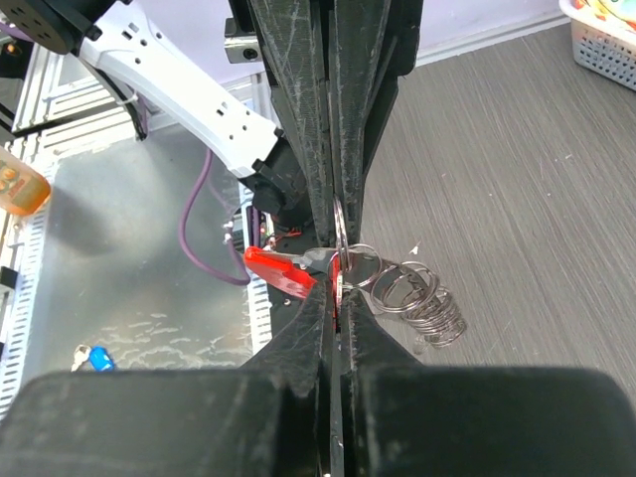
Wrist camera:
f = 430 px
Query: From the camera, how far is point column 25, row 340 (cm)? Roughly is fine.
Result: Its depth is about 64 cm.
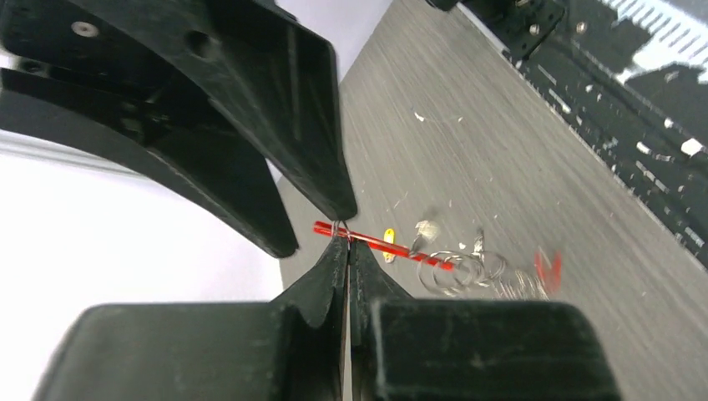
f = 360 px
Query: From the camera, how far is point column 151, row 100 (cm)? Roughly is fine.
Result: Its depth is about 15 cm.
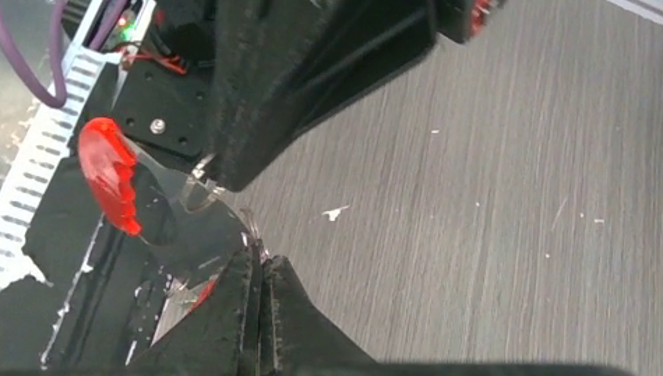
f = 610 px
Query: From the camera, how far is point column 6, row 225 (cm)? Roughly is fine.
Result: Its depth is about 38 cm.
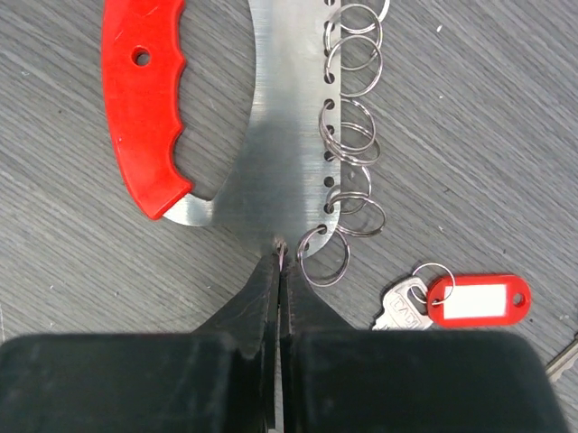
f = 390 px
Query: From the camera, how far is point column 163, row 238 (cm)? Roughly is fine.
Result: Its depth is about 15 cm.
